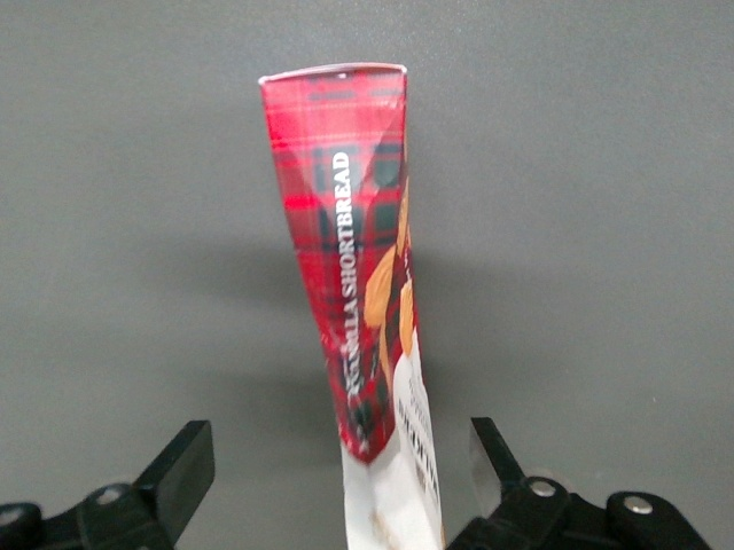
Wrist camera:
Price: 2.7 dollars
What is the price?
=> The price is 2.7 dollars.
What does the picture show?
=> A red plaid and white shortbread package stands out against a plain grey surface, with two black gripper fingers at the bottom corners.
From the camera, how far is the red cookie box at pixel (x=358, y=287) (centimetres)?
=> Roughly 14.0 cm.
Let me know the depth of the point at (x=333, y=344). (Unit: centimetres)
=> Roughly 14.9 cm.
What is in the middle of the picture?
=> a shortbread package
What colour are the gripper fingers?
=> black
